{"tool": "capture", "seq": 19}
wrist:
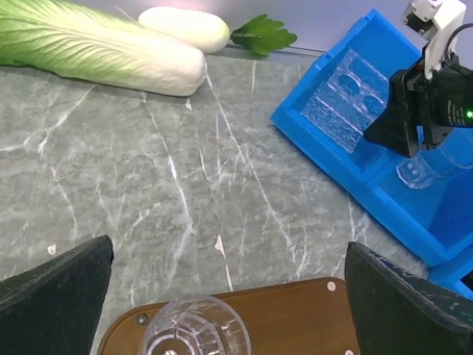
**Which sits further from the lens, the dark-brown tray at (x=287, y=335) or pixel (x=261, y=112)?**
Pixel (x=261, y=112).

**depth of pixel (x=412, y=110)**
Approximately 44.1 cm.

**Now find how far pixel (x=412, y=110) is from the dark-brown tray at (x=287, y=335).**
Approximately 27.7 cm.

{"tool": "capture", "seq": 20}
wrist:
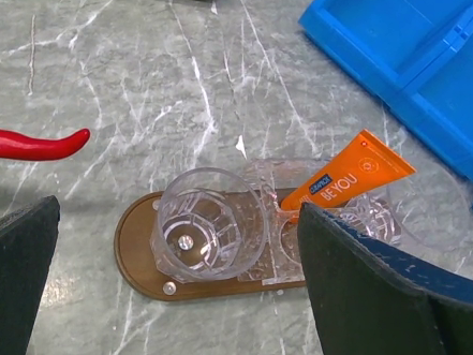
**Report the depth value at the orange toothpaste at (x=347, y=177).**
Approximately 33.6 cm.

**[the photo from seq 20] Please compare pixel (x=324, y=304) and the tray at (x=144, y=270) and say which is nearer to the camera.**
Pixel (x=324, y=304).

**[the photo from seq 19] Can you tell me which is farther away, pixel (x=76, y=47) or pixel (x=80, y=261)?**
Pixel (x=76, y=47).

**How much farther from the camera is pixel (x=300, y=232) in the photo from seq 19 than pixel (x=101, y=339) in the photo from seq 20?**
16.6 cm.

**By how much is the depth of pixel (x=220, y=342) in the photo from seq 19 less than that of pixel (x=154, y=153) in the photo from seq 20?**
9.6 cm.

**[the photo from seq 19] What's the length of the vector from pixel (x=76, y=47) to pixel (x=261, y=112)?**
Approximately 25.8 cm.

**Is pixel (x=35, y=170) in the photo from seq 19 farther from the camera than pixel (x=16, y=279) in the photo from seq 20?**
Yes.

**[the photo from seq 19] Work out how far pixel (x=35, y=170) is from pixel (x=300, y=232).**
Approximately 31.7 cm.

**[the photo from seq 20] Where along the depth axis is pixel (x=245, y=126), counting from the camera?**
Approximately 48.7 cm.

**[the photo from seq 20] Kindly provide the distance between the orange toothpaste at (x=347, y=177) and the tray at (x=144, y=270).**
Approximately 18.8 cm.

